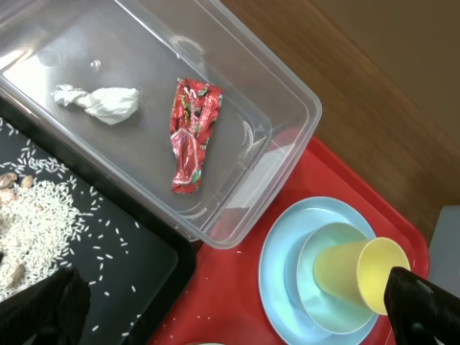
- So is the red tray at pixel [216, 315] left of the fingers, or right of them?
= left
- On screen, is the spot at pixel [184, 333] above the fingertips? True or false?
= false
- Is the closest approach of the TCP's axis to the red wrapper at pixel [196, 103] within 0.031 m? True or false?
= false
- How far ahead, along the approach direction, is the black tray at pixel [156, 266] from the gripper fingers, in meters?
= 0.173
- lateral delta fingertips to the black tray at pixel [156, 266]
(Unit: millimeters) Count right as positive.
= -83
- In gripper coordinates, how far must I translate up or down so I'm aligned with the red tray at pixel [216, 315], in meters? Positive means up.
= -0.211
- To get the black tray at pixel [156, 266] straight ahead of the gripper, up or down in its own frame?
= down
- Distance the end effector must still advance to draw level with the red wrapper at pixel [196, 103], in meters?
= 0.286
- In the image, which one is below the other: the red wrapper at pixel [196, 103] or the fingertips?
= the fingertips
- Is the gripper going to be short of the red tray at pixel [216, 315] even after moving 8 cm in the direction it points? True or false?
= true
